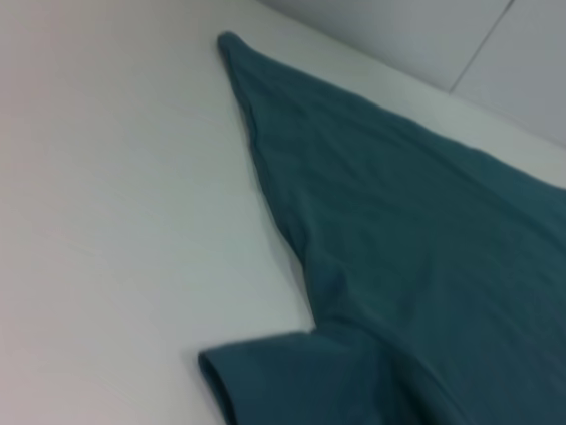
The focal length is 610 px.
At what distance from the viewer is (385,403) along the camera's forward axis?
28.5cm

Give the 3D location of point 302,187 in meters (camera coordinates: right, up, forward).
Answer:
(0.014, 0.018, 0.430)

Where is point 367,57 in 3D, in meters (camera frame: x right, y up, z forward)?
(0.129, 0.237, 0.940)

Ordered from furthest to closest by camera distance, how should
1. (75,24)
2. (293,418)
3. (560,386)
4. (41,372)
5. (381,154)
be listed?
(381,154), (75,24), (560,386), (293,418), (41,372)

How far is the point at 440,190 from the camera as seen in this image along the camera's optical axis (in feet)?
1.89

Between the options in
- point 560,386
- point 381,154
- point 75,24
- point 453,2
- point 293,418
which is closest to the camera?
point 293,418

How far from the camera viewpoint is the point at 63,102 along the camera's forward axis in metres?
0.36

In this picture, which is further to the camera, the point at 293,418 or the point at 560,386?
the point at 560,386

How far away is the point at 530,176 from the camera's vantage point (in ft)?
2.62

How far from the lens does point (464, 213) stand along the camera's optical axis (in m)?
0.55

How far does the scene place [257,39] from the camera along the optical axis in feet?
2.34

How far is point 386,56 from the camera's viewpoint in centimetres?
96.4

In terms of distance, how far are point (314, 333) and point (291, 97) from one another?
32.9 cm

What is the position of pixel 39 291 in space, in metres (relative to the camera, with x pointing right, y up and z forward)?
(-0.092, -0.030, 0.233)

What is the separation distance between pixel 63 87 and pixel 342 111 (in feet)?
1.05

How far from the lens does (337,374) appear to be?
0.28 meters

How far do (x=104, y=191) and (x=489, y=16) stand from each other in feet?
2.70

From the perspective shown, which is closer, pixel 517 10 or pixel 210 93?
pixel 210 93

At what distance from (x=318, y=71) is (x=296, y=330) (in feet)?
1.61

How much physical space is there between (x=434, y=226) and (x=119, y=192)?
10.67 inches

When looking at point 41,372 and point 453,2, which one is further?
point 453,2

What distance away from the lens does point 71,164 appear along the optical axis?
31.4 cm

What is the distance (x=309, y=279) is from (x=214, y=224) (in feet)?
0.20
